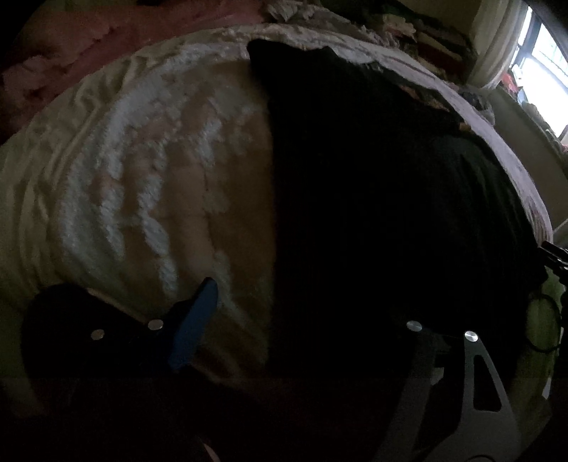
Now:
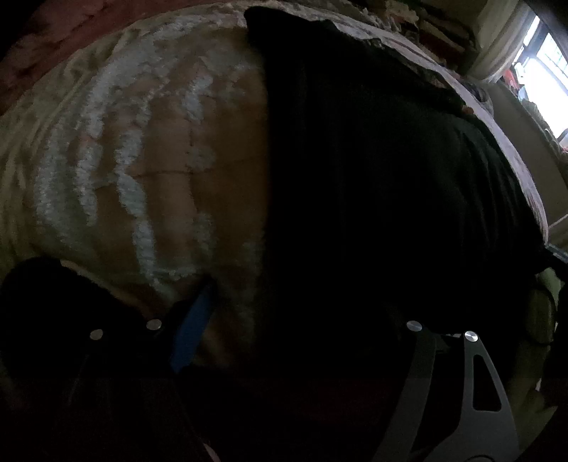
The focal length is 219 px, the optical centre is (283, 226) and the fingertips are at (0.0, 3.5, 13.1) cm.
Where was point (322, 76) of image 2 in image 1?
[322, 115]
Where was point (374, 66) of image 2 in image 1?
[372, 97]
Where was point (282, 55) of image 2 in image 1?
[284, 94]
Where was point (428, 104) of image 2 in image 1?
[425, 129]
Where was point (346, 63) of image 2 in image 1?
[345, 97]
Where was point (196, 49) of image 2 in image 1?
[203, 87]
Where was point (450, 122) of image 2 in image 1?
[447, 144]
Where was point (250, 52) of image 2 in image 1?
[254, 89]
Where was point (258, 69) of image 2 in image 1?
[263, 111]
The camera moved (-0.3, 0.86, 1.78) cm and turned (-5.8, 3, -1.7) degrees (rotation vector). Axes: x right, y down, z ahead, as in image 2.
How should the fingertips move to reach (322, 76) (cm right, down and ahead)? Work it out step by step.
Same point in image 1: (322, 115)
Lens distortion: too large to triangulate
Estimated depth ≈ 14.4 cm
Right of the camera ≈ 3.1 cm
Down from the camera ≈ -12.1 cm
Offset = (right, down, depth) - fingertips = (3.1, -12.1, 14.4) - (0.0, 3.5, 13.1) = (3.1, -15.6, 1.3) cm
Is that point where the fingertips would close? no
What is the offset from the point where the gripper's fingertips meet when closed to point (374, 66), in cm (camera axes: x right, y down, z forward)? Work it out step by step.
Same point in image 1: (372, 97)
Lens distortion: too large to triangulate
Estimated depth ≈ 18.3 cm
Right of the camera ≈ 10.2 cm
Down from the camera ≈ -18.0 cm
Offset = (right, down, depth) - fingertips = (10.2, -18.0, 18.3) - (0.0, 3.5, 13.1) = (10.2, -21.5, 5.2) cm
Is that point where the fingertips would close? no
